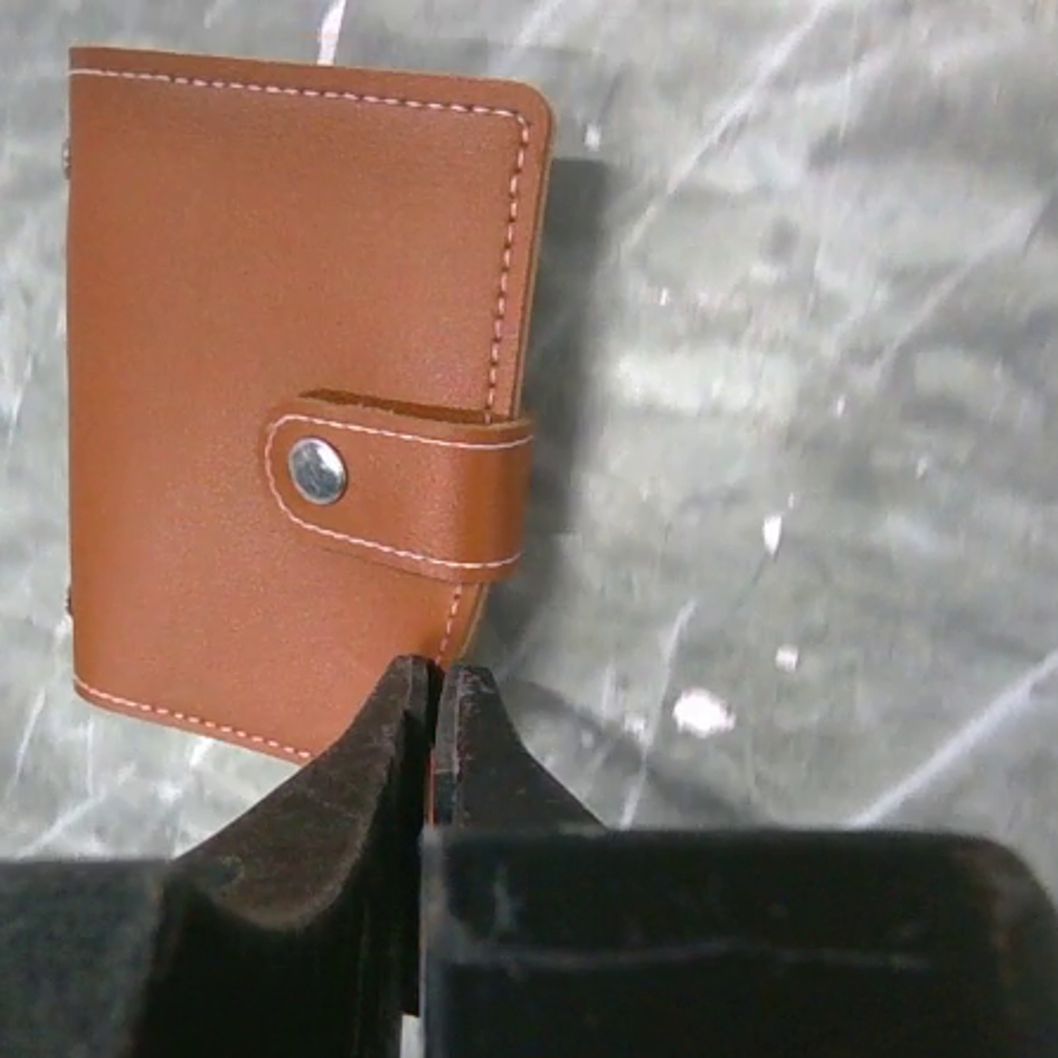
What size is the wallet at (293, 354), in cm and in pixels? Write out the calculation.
Actual size ≈ 10.2 cm
Opposite edges: (266, 751), (313, 66)
Size in the image = √((313 − 266)² + (751 − 66)²) = 687 px
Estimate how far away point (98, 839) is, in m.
0.208
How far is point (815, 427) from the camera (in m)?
0.135
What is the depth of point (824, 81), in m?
0.125
